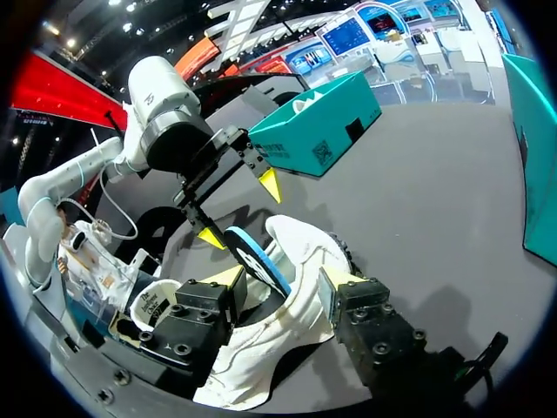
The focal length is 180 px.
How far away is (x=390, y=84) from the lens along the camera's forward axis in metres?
3.923

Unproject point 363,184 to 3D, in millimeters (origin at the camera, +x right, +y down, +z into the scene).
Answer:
(139, -29, 296)

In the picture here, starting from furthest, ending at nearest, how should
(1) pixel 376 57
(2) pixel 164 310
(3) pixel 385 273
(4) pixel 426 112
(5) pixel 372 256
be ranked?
(1) pixel 376 57 > (4) pixel 426 112 > (5) pixel 372 256 > (3) pixel 385 273 > (2) pixel 164 310

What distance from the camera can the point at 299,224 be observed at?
0.155 meters

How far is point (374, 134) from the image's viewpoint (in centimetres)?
38.5

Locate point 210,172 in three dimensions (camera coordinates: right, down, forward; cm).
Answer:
(-9.7, -3.8, 23.4)

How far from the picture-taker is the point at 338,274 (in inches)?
3.54

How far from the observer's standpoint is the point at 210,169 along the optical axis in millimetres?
226

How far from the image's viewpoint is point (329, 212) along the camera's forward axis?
302mm

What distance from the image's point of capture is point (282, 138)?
394 millimetres

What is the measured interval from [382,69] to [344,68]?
1478 millimetres

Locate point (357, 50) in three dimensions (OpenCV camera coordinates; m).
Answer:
(2.575, -5.160, 4.407)

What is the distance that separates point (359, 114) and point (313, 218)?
29.4 cm

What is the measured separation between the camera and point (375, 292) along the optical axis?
6.4 cm

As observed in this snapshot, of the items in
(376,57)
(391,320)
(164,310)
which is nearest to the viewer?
(391,320)

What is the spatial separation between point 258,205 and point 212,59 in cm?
643.0

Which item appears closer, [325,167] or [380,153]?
[380,153]

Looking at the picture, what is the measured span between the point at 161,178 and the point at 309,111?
7.872 ft

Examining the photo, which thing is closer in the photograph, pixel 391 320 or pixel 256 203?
pixel 391 320

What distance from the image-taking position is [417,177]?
0.742ft

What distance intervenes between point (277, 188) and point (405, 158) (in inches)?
9.49

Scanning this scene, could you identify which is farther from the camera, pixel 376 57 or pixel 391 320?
pixel 376 57
